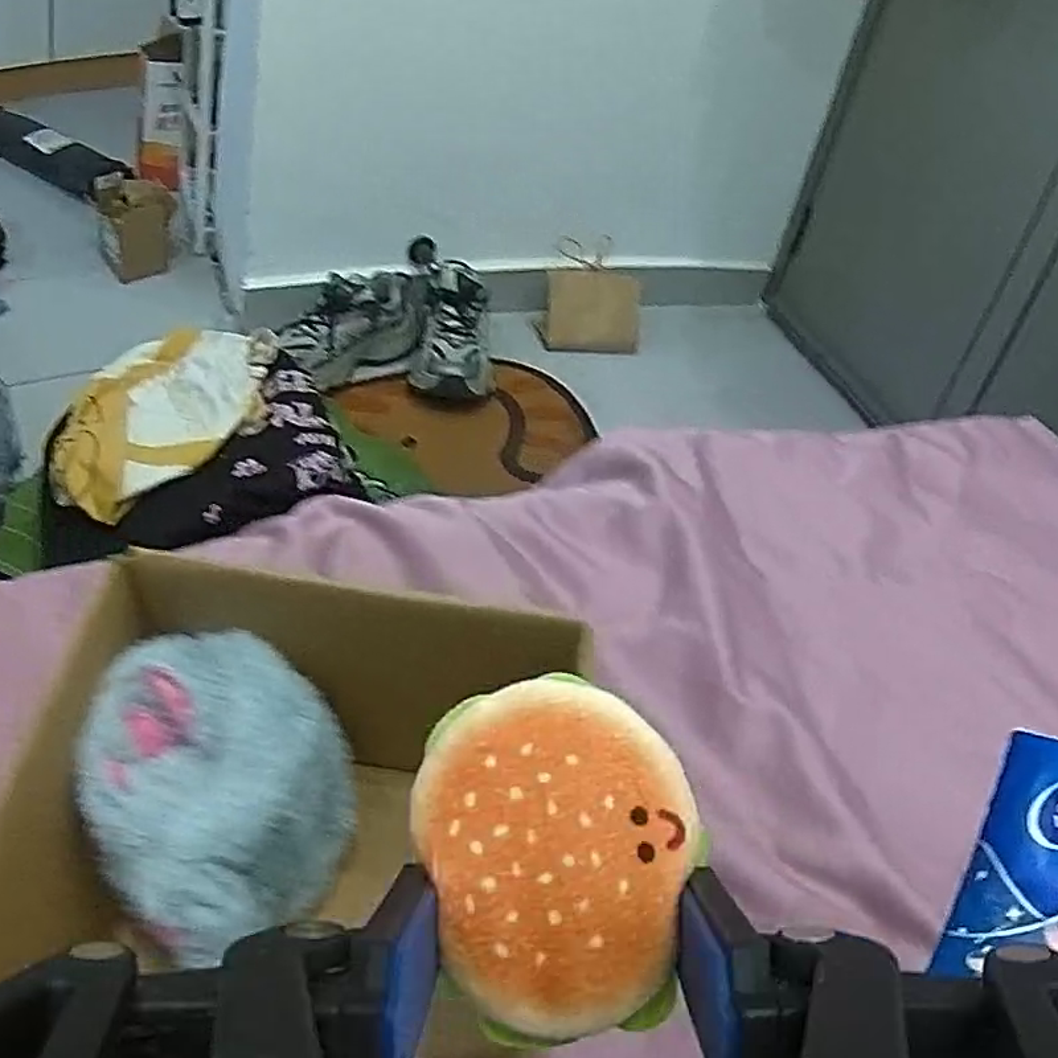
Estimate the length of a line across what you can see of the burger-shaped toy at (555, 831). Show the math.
Real span ≈ 5.5 cm
Opposite edges: (522, 681), (600, 1031)
Span in the image = √((600 − 522)² + (1031 − 681)²) = 359 px
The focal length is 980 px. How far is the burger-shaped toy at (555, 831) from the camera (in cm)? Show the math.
Depth = focal length × real span / span in the image = 980 × 5.5 / 359 = 15.0 cm
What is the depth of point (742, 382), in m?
1.473
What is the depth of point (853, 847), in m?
0.371
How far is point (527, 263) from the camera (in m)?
1.409
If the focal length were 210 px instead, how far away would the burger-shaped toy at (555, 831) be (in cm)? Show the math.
Depth = focal length × real span / span in the image = 210 × 5.5 / 359 = 3.2 cm
